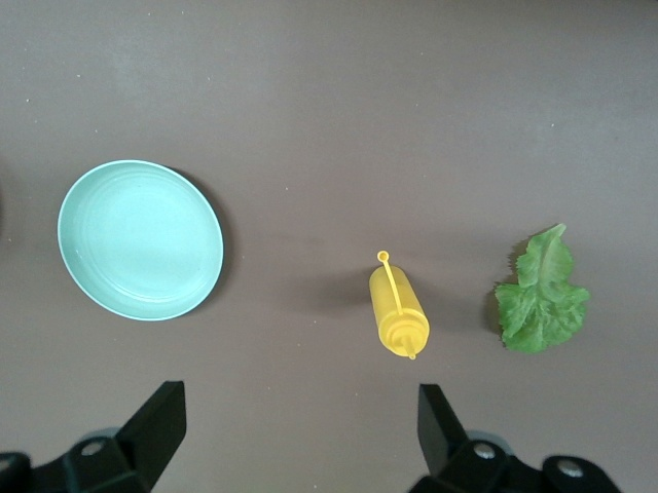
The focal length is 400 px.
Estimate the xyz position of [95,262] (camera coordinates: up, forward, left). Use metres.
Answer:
(-0.018, 0.497, 0.298)

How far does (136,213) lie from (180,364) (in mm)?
213

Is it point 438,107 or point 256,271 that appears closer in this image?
point 438,107

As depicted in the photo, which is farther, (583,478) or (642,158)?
(642,158)

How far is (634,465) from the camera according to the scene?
1.886 feet

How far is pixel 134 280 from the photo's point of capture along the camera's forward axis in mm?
507

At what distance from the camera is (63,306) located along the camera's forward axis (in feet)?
1.718

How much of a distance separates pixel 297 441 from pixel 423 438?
48.7 centimetres

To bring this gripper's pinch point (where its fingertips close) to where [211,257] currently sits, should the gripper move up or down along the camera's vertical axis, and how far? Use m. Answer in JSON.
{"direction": "up", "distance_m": 0.049}

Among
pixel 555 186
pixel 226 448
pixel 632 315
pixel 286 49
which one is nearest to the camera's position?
pixel 286 49

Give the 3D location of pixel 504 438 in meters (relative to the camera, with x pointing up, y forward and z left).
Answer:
(-0.273, 0.566, -0.248)

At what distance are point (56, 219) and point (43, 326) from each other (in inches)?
6.00

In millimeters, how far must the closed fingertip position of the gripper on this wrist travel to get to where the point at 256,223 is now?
349

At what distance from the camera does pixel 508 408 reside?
55.4cm

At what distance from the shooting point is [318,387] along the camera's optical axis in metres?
0.549

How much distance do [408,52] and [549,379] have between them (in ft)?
1.517

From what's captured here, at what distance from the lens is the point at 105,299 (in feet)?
1.632

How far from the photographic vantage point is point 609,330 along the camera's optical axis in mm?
521

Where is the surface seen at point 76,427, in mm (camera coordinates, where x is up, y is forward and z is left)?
(-261, 571, 370)

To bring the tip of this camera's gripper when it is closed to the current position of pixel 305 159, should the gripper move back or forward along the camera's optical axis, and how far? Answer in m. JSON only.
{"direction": "forward", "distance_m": 0.306}

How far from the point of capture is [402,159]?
468 mm

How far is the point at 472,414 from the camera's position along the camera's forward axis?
1.828 feet

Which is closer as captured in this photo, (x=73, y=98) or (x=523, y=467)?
(x=523, y=467)

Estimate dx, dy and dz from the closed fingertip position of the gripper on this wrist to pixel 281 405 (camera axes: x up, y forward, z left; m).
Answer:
(-0.161, 0.393, 0.060)

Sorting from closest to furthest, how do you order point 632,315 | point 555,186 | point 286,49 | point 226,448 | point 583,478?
point 583,478 → point 286,49 → point 555,186 → point 632,315 → point 226,448

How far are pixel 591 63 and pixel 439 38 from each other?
172 mm

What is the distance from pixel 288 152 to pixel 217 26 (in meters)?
0.155
